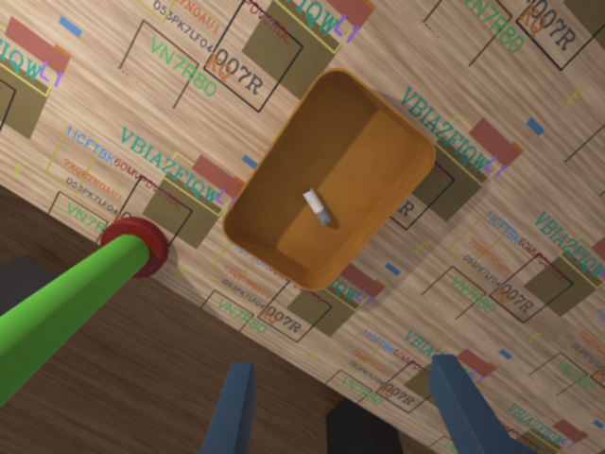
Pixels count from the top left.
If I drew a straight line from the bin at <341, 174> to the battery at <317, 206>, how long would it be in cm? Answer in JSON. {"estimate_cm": 5.3}
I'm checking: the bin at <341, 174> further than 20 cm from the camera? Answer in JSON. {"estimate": true}
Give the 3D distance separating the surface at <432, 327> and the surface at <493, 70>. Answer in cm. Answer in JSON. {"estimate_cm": 36.8}
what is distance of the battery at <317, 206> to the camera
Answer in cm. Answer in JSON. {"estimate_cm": 40.5}
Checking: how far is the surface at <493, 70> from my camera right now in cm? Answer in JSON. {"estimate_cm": 35.9}
